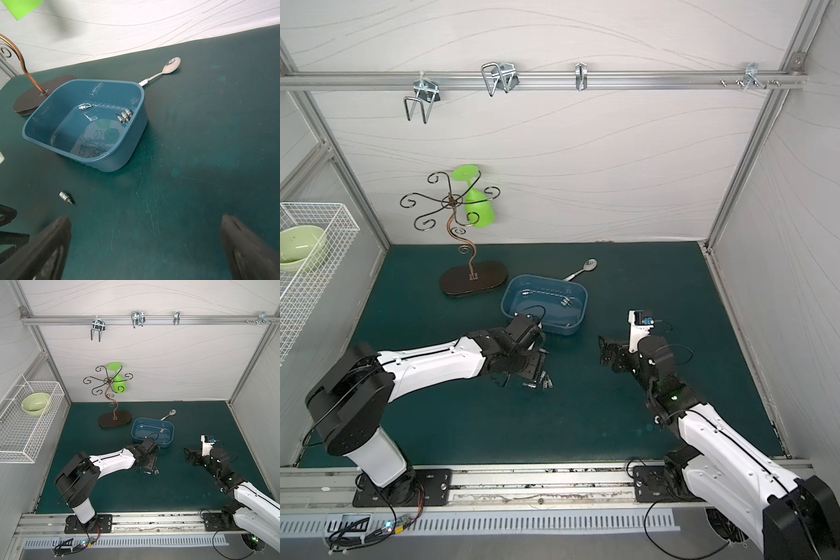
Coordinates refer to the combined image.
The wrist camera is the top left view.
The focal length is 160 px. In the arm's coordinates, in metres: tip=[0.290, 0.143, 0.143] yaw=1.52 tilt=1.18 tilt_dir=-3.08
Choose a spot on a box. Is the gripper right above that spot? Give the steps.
Box: at (127, 147)
Where the gripper would land: (170, 254)
Gap right in the image ≈ -0.052 m
Gap up in the image ≈ 0.136 m
Image right, in the arm's axes = (cos(yaw), sin(yaw)) = (cos(1.52), sin(1.52)) = (0.051, 0.999)
Image up, in the arm's axes = (-sin(yaw), cos(yaw)) = (-0.999, 0.051)
Move = gap right · image right + gap up · image up = -0.052 · (0.051, 0.999) + 0.136 · (-0.999, 0.051) = (-0.139, -0.045) m
New position = tip + move = (0.290, 0.143) + (-0.139, -0.045) = (0.151, 0.098) m
Length of the move = √((-0.139)² + (-0.045)²) = 0.146 m
Lined up (within 0.02 m)? 0.146 ≥ 0.02, so no
